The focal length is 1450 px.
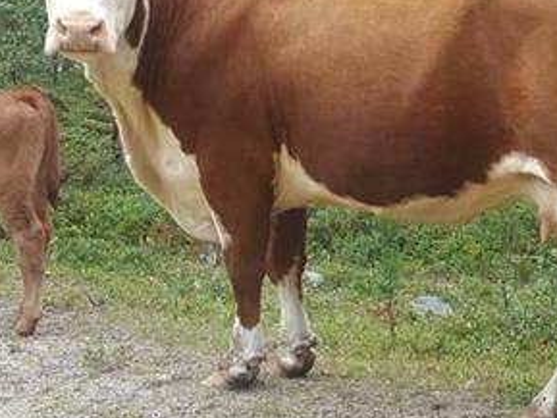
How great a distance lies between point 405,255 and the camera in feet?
43.2

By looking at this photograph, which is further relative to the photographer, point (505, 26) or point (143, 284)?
point (143, 284)

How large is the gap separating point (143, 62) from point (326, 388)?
2051mm

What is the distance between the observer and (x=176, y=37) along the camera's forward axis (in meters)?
7.59

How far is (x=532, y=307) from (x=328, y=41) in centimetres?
368

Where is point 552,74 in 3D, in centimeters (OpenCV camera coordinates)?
(117, -58, 619)

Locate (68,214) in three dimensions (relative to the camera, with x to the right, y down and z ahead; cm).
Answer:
(-207, 6, 1440)

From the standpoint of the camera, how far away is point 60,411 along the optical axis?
775 centimetres

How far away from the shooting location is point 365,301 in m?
11.2

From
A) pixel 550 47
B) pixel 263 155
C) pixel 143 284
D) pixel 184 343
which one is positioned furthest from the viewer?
pixel 143 284

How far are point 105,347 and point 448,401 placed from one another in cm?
234

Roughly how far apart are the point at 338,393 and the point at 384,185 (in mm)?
1499

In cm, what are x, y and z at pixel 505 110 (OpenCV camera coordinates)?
(100, -43, 637)

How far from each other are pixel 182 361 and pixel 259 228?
4.96 ft

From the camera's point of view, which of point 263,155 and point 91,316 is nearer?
point 263,155

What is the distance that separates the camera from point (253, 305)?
775 centimetres

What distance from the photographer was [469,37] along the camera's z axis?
6.50 m

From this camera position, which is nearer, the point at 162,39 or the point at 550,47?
the point at 550,47

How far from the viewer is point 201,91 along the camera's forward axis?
7.46 m

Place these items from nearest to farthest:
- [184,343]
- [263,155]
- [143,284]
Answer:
[263,155]
[184,343]
[143,284]

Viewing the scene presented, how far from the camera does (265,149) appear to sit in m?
7.32

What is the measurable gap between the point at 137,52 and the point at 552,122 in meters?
2.43

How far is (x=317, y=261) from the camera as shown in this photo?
1292 centimetres
